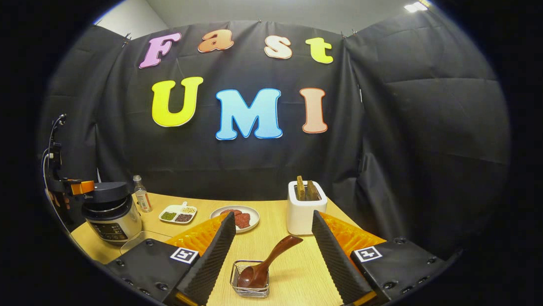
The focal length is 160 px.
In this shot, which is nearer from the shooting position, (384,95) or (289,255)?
(289,255)

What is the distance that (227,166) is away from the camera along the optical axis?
0.86 metres

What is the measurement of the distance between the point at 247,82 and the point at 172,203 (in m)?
0.86

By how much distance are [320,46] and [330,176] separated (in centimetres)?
106.0

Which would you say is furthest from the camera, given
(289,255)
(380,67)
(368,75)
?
(368,75)

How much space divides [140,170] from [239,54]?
102.1 cm

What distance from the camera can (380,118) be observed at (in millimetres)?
730

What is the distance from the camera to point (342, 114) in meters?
0.93

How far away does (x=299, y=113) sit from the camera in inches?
35.19

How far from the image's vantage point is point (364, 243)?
0.07m

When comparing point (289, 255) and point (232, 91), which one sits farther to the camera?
point (232, 91)

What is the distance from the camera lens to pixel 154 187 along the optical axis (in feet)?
2.52

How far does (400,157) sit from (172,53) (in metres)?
1.52

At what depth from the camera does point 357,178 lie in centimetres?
91.7

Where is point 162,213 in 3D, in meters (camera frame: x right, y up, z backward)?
(-0.492, -0.318, -0.546)

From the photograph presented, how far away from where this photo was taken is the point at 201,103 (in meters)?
0.78

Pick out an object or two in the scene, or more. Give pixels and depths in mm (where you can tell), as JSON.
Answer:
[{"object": "wooden spoon", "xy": [266, 265], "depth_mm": 231}, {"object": "rice cooker", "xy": [109, 212]}]

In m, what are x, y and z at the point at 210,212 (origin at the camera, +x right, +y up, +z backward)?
(-0.277, -0.310, -0.640)
